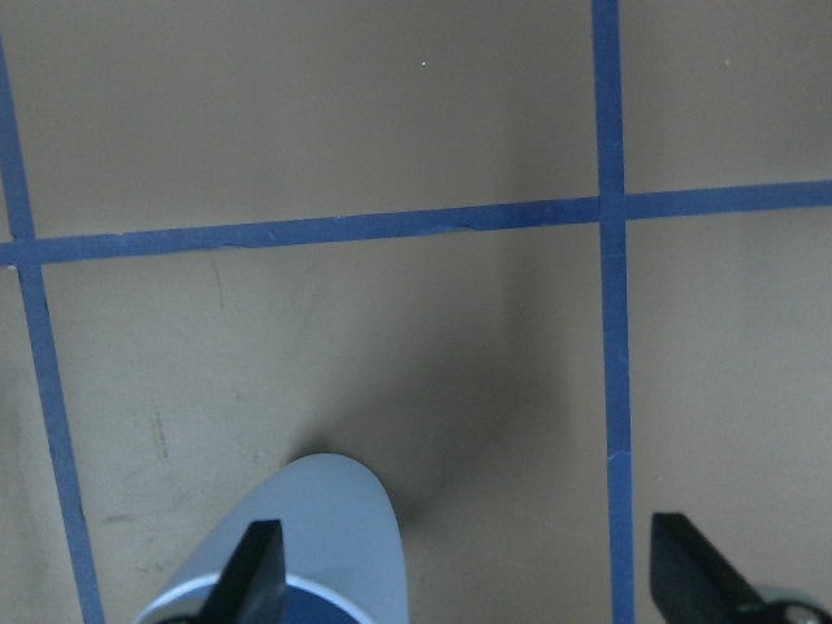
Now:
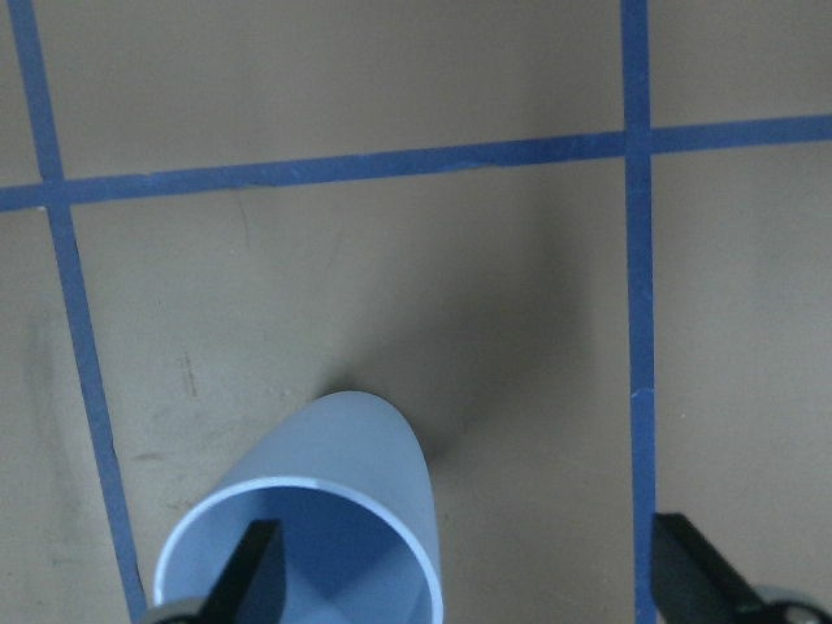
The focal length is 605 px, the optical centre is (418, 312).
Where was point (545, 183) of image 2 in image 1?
[521, 248]
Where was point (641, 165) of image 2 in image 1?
[616, 230]
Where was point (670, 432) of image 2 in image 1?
[647, 495]
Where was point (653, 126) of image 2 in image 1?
[627, 192]
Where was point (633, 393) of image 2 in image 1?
[610, 456]
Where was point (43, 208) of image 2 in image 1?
[13, 267]
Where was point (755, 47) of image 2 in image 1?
[728, 117]
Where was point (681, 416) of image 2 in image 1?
[659, 479]
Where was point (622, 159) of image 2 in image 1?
[597, 224]
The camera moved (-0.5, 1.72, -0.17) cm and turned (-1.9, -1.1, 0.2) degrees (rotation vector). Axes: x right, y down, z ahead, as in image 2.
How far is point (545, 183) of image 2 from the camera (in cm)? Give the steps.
Match in image 1: (521, 248)
Lens distortion: small
Without the rotation = (521, 248) rotated by (1.9, 1.1, -0.2) degrees = (533, 227)
Parallax in y = 227 - 183 = 44 px
Pixels from centre = 227 - 312 = -85 px
Depth = (focal length · move down - pixels from centre · move ahead) / parallax = (605 · 1.72 - (-85) · (-0.17)) / 44 = (1040.6 - 14.45) / 44 = 1026.15 / 44 = 23.3 cm
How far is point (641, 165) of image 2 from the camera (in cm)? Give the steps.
Match in image 1: (616, 230)
Lens distortion: small
Without the rotation = (616, 230) rotated by (1.9, 1.1, -0.2) degrees = (630, 208)
Parallax in y = 208 - 165 = 43 px
Pixels from centre = 208 - 312 = -104 px
Depth = (focal length · move down - pixels from centre · move ahead) / parallax = (605 · 1.72 - (-104) · (-0.17)) / 43 = (1040.6 - 17.68) / 43 = 1022.92 / 43 = 23.8 cm
